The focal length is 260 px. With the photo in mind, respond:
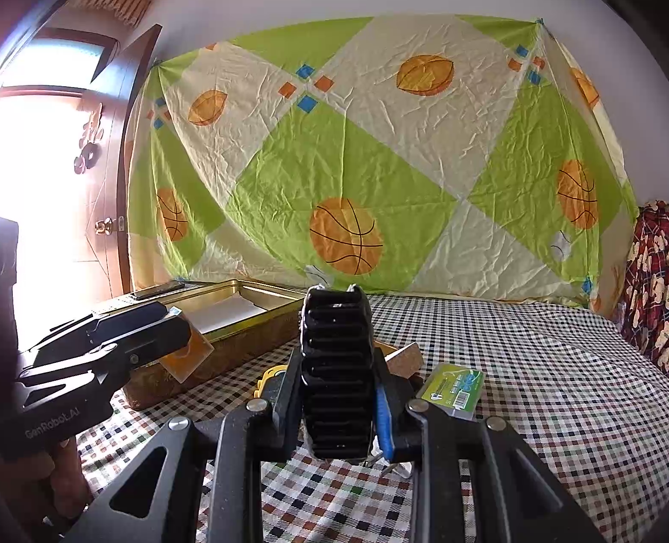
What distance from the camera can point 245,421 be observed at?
0.07m

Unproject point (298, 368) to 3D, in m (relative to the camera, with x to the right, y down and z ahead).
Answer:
(-0.014, 0.038, 0.098)

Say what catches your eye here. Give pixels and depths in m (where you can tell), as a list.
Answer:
- green packet [453, 390]: 0.188 m
- wooden door [113, 197]
- brown box [404, 360]: 0.220 m
- yellow toy [267, 377]
- black ribbed clip [336, 369]: 0.092 m

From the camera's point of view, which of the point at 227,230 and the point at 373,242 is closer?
the point at 373,242

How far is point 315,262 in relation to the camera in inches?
22.49

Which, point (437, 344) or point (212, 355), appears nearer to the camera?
point (212, 355)

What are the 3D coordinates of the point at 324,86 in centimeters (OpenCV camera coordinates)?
(-2.4, -42.7, 49.3)

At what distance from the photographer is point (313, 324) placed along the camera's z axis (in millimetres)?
96

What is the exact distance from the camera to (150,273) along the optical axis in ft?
2.42

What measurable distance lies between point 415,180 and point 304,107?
300mm

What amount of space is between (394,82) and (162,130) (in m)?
0.70

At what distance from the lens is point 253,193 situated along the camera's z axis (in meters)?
0.57

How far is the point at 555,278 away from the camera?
42.4 cm

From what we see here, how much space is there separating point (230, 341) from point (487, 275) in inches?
19.00

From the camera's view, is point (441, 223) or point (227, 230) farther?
point (227, 230)

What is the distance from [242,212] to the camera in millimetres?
599

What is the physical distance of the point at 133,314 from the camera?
13.5cm

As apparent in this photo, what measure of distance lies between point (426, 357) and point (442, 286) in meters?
0.25
